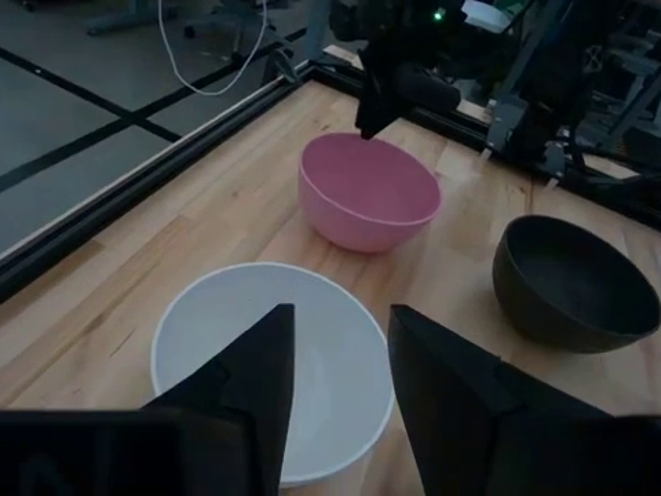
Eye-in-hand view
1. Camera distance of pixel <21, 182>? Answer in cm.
153.1
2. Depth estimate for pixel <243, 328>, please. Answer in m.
0.323
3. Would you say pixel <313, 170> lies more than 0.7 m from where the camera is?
no
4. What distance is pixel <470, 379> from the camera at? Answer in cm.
6.9
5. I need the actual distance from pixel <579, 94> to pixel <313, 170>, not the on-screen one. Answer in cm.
40.8
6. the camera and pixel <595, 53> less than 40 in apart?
yes
